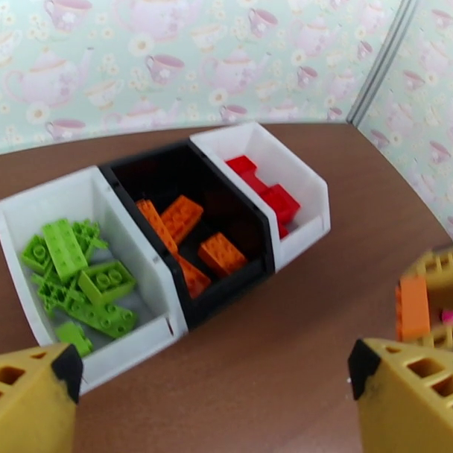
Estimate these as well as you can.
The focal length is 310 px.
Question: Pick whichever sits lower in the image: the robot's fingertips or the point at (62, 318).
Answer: The robot's fingertips are lower in the image.

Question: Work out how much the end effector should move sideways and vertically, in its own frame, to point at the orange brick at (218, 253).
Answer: The gripper should go 1.2 cm to the right and 10.4 cm down.

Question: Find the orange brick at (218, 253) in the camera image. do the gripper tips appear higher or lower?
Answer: In the camera image, the gripper tips appear lower than the orange brick at (218, 253).

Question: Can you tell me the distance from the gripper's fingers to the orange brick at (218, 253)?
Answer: The orange brick at (218, 253) is 24.5 cm away.

